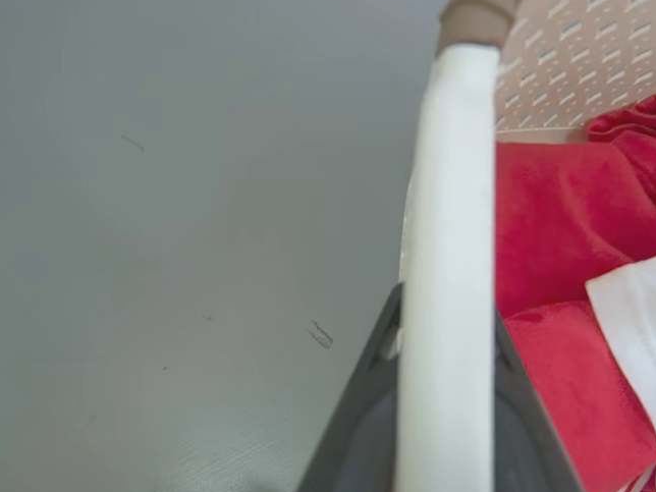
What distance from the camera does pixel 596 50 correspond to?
15.9 cm

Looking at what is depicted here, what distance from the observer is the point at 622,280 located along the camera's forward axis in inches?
5.79

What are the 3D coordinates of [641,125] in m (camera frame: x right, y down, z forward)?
(0.125, -0.049, 0.183)

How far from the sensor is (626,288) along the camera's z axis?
147 millimetres

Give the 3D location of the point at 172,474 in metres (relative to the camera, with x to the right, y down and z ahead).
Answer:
(-0.065, 0.097, 0.219)

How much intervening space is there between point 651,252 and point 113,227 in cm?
21.0

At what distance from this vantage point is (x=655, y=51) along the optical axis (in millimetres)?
162

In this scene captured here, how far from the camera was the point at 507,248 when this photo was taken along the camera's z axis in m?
0.174

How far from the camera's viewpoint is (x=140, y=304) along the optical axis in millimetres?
222

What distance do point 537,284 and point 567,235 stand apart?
2.1 cm

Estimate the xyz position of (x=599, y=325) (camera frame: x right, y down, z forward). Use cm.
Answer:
(9.0, 2.6, 15.3)

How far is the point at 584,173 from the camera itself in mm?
168

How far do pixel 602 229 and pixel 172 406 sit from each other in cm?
18.7

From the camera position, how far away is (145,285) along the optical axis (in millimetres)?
221

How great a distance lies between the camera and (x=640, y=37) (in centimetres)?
15.5
